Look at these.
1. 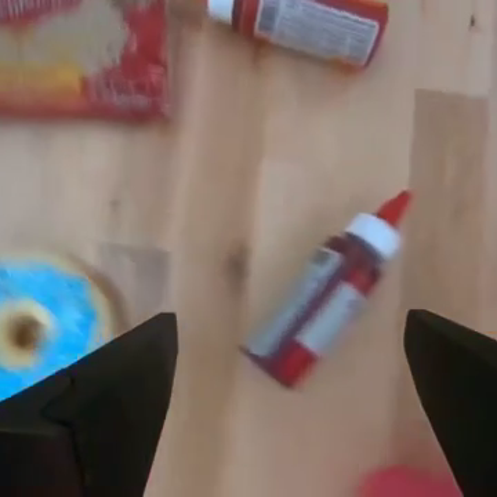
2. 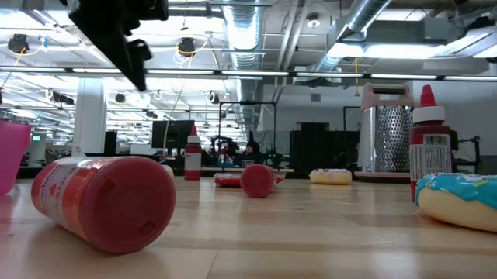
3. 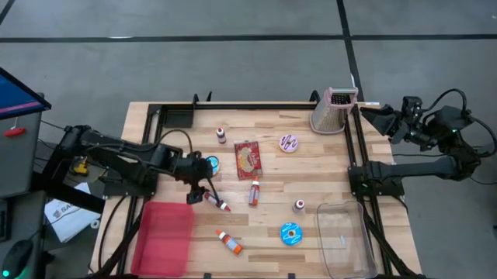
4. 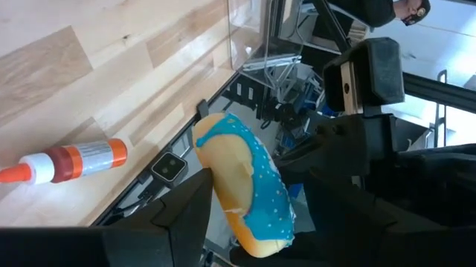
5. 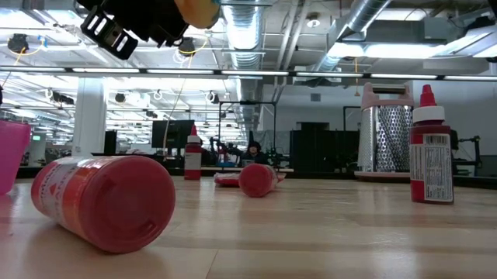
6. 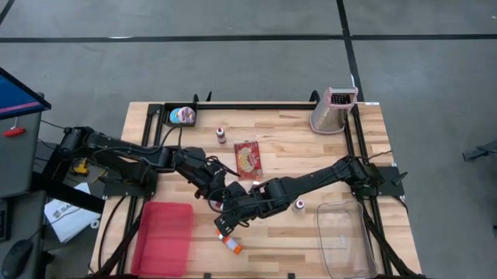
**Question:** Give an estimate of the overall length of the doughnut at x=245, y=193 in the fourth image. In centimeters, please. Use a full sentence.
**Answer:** The longest visible dimension of the doughnut at x=245, y=193 in the fourth image is 7.4 cm.

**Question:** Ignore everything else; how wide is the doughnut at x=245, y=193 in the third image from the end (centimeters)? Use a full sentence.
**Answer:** The estimated width of the doughnut at x=245, y=193 in the third image from the end is 3.1 cm.

